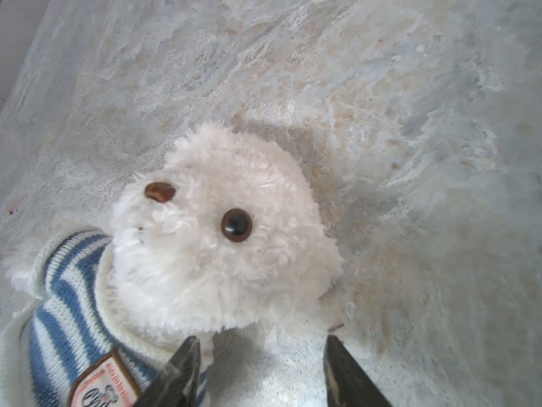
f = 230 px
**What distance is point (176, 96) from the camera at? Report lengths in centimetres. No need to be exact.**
27 centimetres.

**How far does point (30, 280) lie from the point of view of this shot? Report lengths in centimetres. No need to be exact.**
13 centimetres.

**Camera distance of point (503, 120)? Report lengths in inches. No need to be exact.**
6 inches.

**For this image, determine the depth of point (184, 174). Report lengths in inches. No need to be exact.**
4 inches.

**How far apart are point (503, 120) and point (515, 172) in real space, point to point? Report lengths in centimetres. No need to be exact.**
3 centimetres.

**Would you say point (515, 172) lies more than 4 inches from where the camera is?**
Yes.

